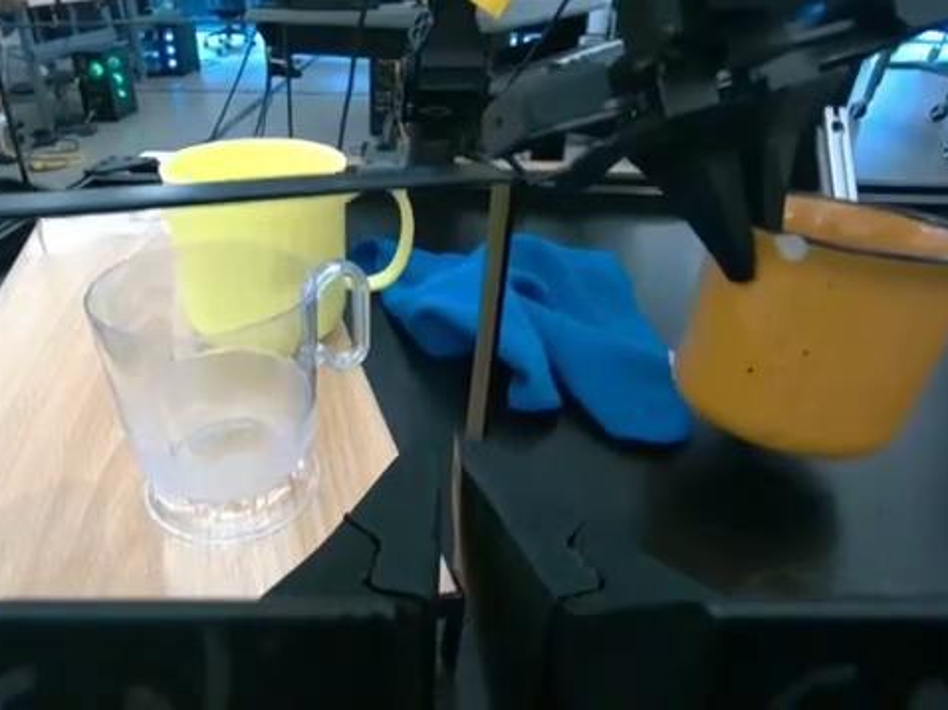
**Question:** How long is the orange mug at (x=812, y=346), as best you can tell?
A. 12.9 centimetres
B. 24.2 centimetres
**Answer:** A

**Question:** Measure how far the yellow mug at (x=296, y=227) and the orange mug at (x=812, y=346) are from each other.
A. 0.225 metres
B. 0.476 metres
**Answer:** A

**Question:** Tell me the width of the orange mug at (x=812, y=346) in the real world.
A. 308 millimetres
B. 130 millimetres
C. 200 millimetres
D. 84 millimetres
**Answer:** D

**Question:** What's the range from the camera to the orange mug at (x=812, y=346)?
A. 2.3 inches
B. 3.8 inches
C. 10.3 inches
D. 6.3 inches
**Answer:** C

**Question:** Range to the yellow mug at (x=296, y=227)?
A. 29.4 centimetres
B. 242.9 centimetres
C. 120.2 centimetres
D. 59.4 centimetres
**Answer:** A

